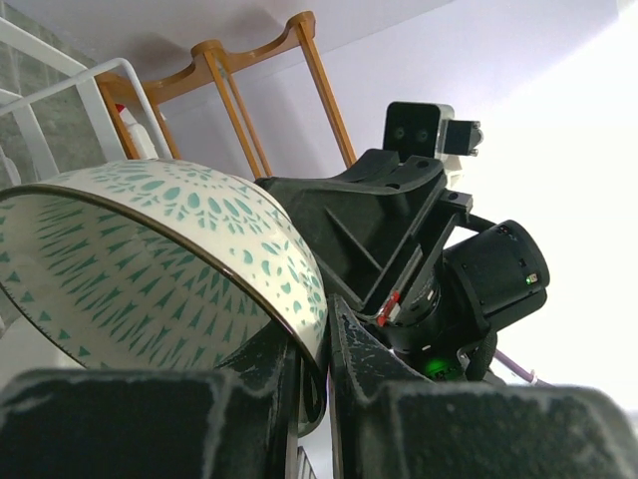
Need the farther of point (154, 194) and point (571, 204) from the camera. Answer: point (571, 204)
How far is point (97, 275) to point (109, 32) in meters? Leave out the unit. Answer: 0.486
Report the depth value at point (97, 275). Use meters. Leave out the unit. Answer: 0.147
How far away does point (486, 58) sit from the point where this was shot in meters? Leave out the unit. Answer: 0.720
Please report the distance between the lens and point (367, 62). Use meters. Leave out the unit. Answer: 0.730
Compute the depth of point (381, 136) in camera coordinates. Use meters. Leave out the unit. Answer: 0.740
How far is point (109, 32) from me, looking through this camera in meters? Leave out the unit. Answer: 0.497
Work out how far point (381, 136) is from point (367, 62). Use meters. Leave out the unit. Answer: 0.140
